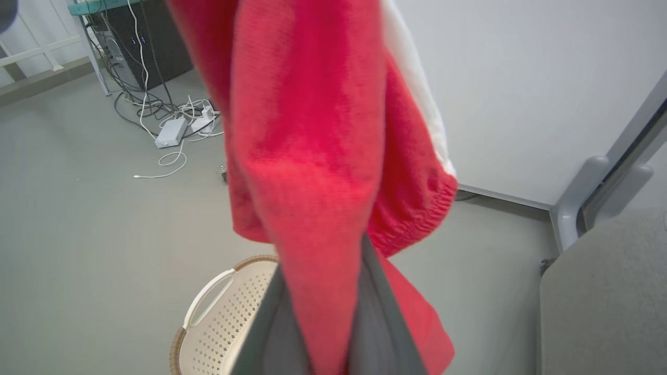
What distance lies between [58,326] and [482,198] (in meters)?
1.171

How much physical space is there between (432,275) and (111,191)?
43.40 inches

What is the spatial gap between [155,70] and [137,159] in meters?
0.861

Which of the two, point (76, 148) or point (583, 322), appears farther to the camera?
point (76, 148)

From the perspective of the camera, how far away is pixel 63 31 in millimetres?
1789

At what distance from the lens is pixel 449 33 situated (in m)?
0.494

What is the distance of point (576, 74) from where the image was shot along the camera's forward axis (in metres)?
0.445

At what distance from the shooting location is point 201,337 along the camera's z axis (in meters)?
0.423

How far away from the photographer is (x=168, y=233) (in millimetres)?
744

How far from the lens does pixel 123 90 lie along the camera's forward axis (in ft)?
5.232

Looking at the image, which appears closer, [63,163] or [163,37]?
[63,163]

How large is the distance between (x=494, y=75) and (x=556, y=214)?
0.392m

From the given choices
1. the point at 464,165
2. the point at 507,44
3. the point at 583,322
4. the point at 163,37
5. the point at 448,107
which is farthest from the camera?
the point at 163,37

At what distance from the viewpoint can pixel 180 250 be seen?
69.4 centimetres

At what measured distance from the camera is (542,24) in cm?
42.3

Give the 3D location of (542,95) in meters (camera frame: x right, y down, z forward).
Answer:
(0.423, -0.180, 0.491)

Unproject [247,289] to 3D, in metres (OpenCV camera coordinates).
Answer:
(-0.168, 0.210, 0.506)

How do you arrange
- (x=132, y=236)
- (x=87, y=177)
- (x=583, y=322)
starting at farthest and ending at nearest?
(x=87, y=177) > (x=132, y=236) > (x=583, y=322)

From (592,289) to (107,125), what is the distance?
1.852 metres

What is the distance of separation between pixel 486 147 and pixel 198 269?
786 millimetres

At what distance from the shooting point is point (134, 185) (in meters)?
0.914

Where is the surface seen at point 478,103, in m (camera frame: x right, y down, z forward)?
(0.326, -0.180, 0.554)

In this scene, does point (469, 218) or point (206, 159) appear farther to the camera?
point (206, 159)
